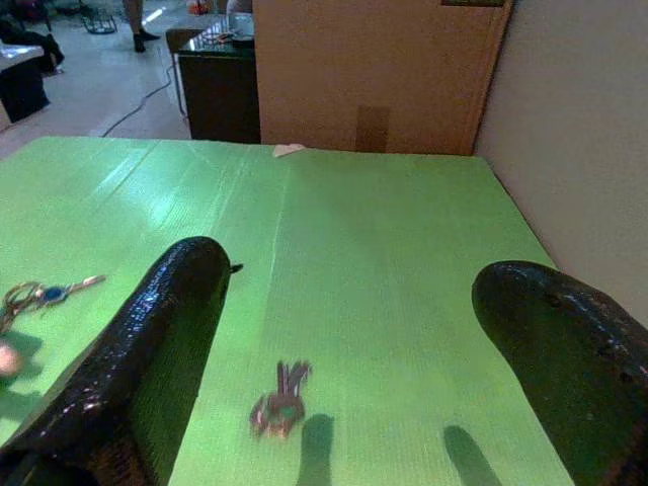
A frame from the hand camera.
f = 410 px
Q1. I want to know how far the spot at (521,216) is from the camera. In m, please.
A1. 0.455 metres

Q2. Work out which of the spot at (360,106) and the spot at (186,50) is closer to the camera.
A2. the spot at (360,106)

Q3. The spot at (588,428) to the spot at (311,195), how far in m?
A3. 0.417 metres

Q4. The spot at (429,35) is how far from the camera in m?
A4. 0.527 metres

